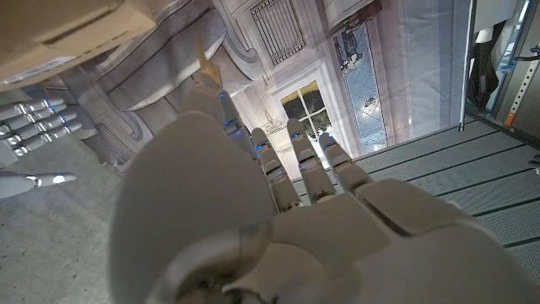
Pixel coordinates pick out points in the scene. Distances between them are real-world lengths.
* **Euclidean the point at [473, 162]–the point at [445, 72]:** 150 cm
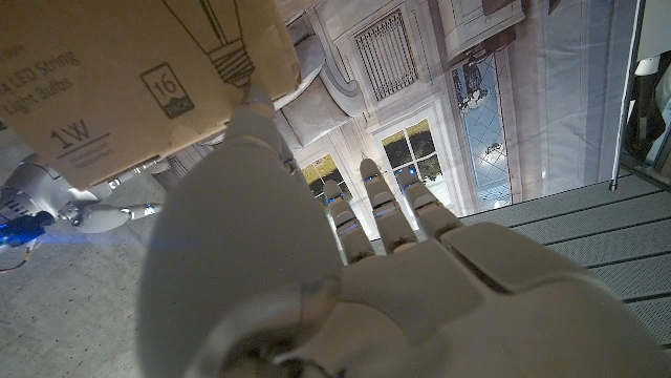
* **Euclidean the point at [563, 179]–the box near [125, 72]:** 127 cm
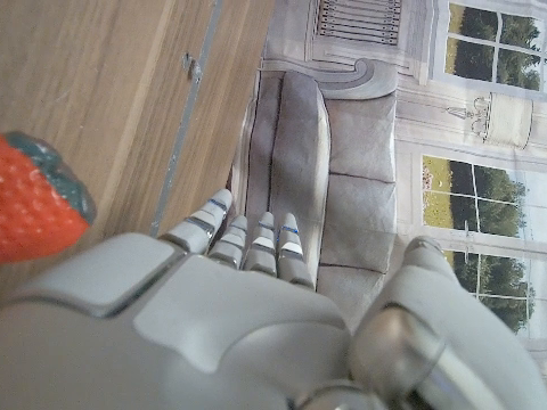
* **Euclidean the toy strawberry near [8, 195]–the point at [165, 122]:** 17 cm
